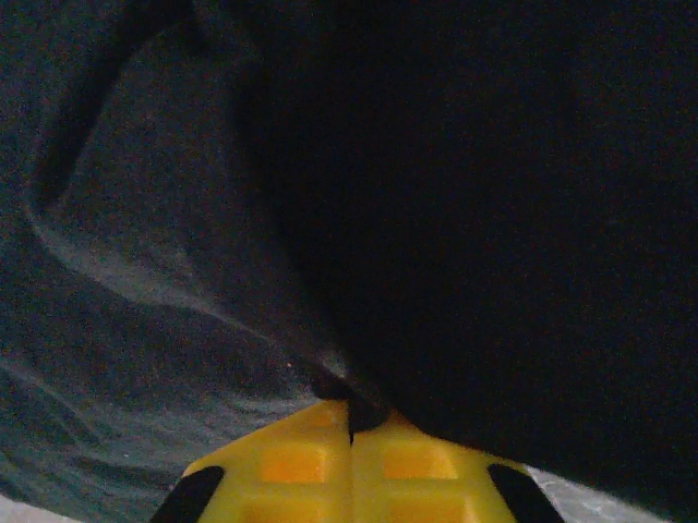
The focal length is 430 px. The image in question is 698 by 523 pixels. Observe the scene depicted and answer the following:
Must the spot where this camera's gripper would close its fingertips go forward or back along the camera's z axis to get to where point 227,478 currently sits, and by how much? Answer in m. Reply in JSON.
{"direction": "back", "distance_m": 0.033}

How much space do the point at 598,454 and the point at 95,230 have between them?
4.63 inches

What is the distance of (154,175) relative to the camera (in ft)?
0.29

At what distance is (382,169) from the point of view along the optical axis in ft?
0.28

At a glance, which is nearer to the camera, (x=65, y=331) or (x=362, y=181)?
(x=362, y=181)

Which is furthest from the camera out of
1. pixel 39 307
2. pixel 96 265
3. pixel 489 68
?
pixel 39 307

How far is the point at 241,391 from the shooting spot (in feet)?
0.36

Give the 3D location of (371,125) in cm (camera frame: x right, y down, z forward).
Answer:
(0.3, -2.6, 8.2)

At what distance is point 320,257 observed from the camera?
9.1 cm

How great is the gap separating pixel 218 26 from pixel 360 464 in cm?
7.9

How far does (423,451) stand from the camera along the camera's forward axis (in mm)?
71

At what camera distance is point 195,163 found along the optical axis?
0.08m

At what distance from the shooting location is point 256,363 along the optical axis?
0.11 m

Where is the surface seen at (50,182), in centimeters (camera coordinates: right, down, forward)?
(-7.2, -1.8, 10.0)

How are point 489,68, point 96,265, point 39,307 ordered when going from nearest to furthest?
point 489,68, point 96,265, point 39,307

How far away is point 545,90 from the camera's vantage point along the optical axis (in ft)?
0.24

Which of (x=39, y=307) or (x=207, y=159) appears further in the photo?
(x=39, y=307)

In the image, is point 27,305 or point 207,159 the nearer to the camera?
point 207,159

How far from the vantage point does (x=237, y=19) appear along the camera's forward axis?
77 mm

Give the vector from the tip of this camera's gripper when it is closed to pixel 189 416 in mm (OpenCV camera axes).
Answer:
(-47, 10, 27)

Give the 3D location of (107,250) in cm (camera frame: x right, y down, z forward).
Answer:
(-5.5, -0.2, 9.4)

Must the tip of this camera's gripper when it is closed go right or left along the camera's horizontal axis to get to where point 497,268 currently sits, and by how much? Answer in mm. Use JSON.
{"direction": "right", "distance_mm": 29}

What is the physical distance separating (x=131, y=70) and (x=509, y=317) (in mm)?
91

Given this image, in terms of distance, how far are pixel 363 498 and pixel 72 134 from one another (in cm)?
9.6

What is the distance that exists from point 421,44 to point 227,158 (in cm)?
4.1

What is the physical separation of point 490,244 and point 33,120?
10.7 cm

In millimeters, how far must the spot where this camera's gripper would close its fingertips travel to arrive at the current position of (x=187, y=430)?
61
